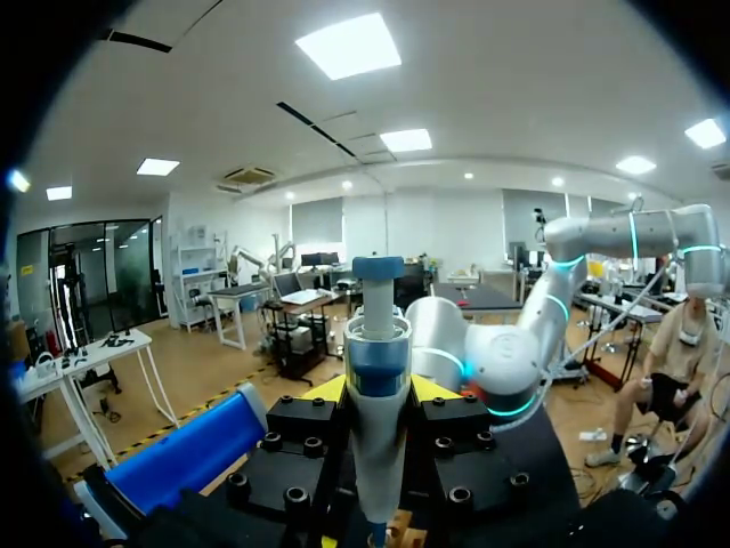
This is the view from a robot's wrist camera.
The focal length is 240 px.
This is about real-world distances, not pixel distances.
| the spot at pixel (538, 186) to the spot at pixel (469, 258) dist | 2.29 meters |
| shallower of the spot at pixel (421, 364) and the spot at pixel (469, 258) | the spot at pixel (421, 364) |
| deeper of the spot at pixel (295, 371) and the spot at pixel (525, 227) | the spot at pixel (525, 227) |
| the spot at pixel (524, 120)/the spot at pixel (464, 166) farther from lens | the spot at pixel (464, 166) |
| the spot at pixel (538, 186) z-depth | 3.97 meters |
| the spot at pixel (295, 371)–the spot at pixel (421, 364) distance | 2.27 meters |
